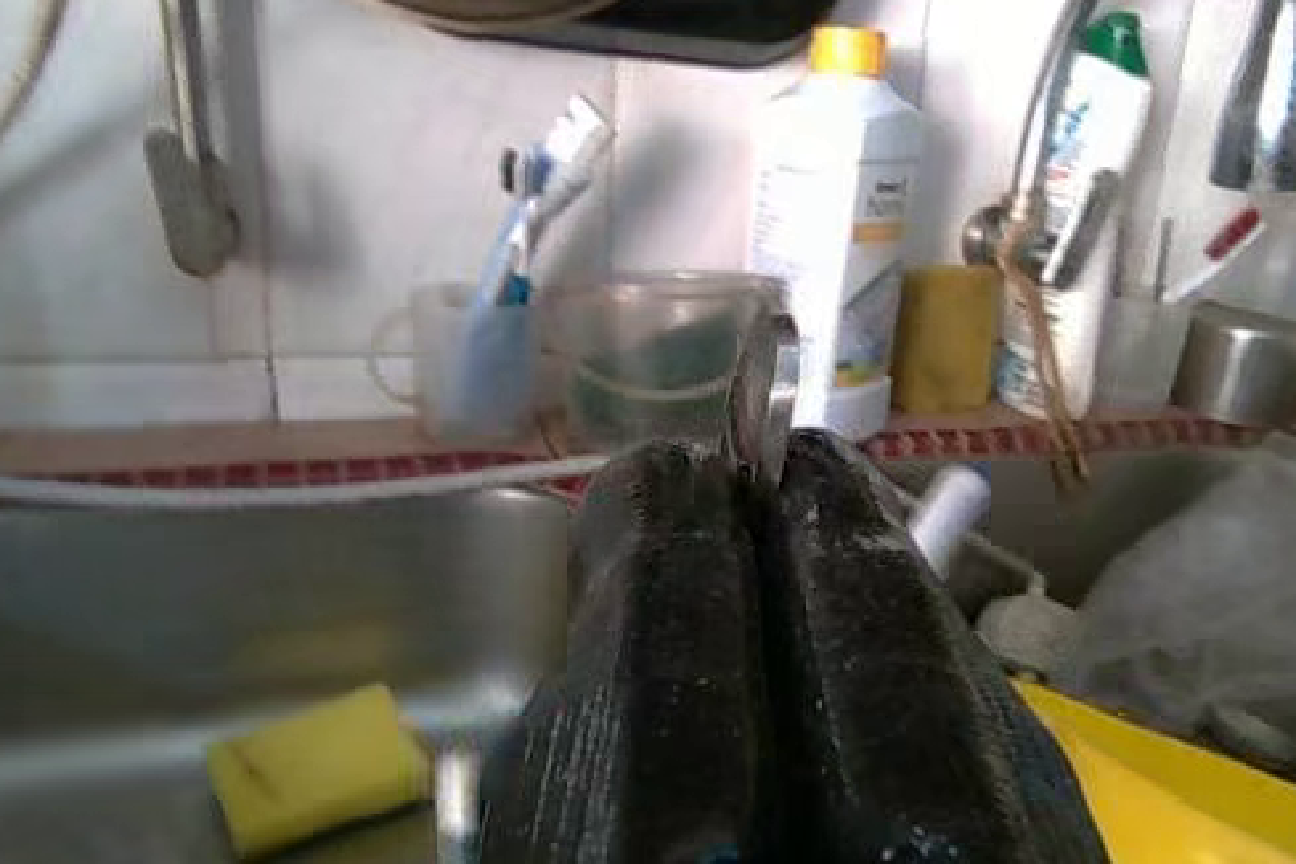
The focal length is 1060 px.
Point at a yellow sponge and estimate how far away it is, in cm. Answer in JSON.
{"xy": [343, 761], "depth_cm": 52.8}
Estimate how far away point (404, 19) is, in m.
0.557
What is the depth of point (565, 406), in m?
0.567
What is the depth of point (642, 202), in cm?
62.7
